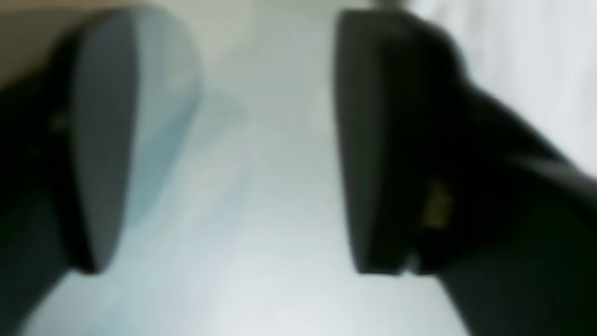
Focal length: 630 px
Question: From this vantage point, how far off is point (176,247)?
A. 5.1 inches
B. 3.1 inches
Answer: A

Question: At what distance from the camera does point (174,75) appear?
A. 7.0 inches
B. 4.8 inches
Answer: B

Question: How long would a straight line from point (148,221) to point (140,186) be (inches)?
Answer: 0.3 inches

Question: Find the distance between point (85,175) and the camera.
A. 12.7 inches
B. 6.5 inches
C. 24.9 inches
D. 3.3 inches
Answer: D

Question: camera distance: point (521,22) less than point (140,186)?
A. No
B. Yes
Answer: A

Question: Give the 3D distance separating point (122,275) and point (176,247). Give it in inches.
Answer: 0.5 inches

Question: the depth at point (148,221)?
A. 8.7 inches
B. 15.6 inches
C. 4.9 inches
D. 28.0 inches
Answer: C

